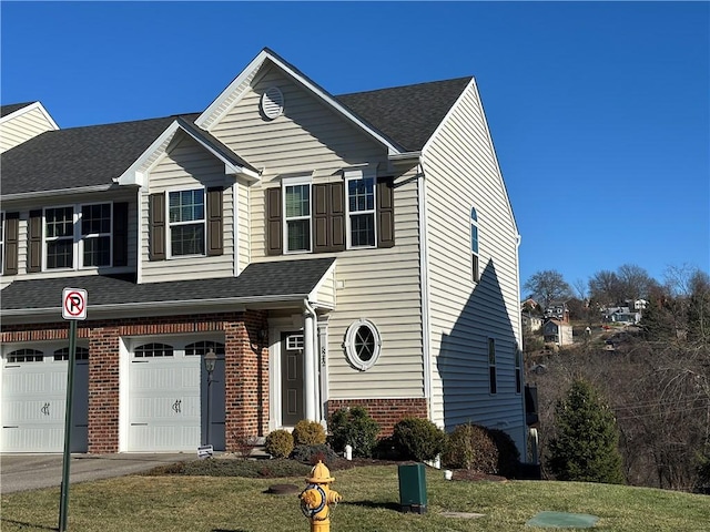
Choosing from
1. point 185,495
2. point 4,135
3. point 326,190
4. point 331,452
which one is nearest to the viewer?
point 185,495

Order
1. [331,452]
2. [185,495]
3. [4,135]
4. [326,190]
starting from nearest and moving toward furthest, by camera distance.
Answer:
[185,495]
[331,452]
[326,190]
[4,135]

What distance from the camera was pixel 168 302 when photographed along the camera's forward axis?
59.5 ft

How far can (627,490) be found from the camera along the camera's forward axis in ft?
46.0

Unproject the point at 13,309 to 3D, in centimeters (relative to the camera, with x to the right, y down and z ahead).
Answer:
(-782, 100, 1955)

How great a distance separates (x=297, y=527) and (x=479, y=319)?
1401 centimetres

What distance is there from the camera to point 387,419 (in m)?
18.0

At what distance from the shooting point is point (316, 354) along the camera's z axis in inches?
697

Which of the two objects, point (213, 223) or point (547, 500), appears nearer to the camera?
point (547, 500)

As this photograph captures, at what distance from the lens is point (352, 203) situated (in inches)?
750

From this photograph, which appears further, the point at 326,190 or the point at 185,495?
the point at 326,190

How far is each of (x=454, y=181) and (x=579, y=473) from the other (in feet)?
25.0

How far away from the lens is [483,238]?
24.4 m

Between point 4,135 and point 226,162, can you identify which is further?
point 4,135

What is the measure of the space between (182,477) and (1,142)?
1615 cm

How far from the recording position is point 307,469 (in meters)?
14.6

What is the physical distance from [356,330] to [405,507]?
791 centimetres

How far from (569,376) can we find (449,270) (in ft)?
102

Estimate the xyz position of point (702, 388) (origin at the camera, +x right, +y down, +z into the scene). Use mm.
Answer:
(13897, 4898, 34062)

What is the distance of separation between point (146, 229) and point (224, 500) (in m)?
9.57

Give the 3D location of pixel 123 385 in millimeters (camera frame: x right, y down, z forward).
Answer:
(-5134, 2647, 18922)

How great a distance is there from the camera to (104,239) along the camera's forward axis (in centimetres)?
2108

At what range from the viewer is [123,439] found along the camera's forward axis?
1880 centimetres
